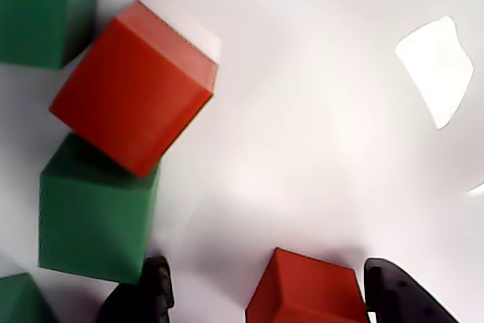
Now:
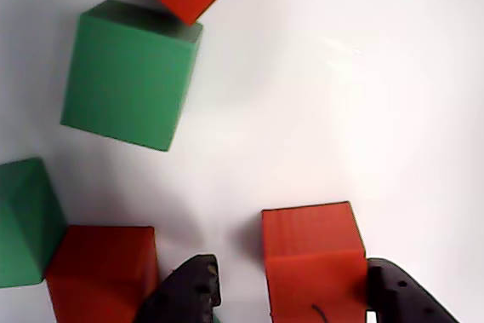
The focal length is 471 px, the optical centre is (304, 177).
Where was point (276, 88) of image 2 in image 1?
[230, 209]
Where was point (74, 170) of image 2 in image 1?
[61, 283]
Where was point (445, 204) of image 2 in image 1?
hidden
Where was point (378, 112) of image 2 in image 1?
[332, 220]
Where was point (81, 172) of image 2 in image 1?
[67, 285]
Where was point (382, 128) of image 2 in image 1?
[337, 234]
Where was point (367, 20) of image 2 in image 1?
[313, 136]
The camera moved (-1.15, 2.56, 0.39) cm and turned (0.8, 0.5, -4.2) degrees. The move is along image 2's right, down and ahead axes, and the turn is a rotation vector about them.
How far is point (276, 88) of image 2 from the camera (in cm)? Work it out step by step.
Same point in image 1: (230, 209)
Lens distortion: small
With the camera's turn undone = (230, 209) rotated by (-0.8, -0.5, 4.2) degrees = (223, 210)
Shift in y = 210 − 88 = 122 px
Pixels from centre = 210 − 177 = 33 px
Depth = (focal length × move down − pixels from centre × move ahead) / shift = (471 × 2.56 − 33 × 0.39) / 122 = (1205.76 − 12.87) / 122 = 1192.89 / 122 = 9.8 cm
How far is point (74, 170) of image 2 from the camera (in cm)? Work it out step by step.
Same point in image 1: (61, 283)
Lens distortion: too large to triangulate
Depth ≈ 9.7 cm
